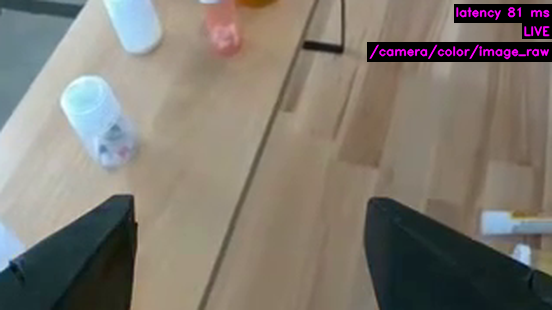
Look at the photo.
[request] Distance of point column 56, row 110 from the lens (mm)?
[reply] About 409 millimeters.
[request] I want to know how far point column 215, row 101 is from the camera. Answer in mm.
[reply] About 397 millimeters.
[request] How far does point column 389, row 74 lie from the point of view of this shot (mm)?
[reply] About 582 millimeters.
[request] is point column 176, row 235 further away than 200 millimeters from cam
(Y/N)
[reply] Y.
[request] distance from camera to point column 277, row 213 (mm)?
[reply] About 510 millimeters.
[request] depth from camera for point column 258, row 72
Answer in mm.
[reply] About 407 millimeters.
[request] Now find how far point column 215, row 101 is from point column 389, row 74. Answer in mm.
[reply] About 247 millimeters.
